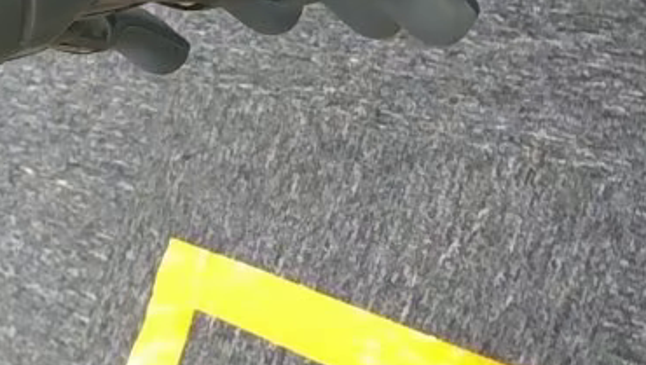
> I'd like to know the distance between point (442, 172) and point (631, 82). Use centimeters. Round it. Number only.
15
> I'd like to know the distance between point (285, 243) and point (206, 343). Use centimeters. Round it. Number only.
12
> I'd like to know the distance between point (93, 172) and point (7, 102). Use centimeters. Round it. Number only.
16
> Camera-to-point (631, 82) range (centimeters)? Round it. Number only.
58
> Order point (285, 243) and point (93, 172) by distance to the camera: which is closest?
point (285, 243)
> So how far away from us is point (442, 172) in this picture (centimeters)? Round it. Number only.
62
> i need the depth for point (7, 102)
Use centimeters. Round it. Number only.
85
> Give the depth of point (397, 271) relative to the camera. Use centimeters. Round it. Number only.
62
